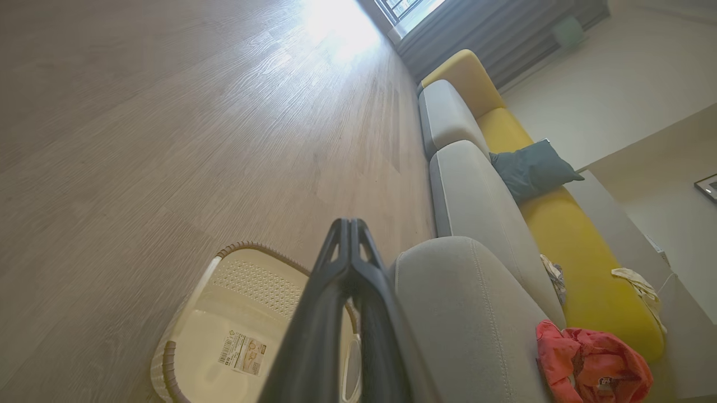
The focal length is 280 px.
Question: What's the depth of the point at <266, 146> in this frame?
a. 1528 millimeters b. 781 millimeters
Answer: b

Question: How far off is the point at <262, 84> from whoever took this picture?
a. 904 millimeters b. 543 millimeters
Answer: a

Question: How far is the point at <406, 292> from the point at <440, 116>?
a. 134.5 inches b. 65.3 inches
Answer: b

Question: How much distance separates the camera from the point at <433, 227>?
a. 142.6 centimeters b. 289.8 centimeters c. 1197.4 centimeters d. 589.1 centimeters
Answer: a

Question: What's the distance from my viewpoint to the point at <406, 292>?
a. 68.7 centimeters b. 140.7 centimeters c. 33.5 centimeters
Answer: a

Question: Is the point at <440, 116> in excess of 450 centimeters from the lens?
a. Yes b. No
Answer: b

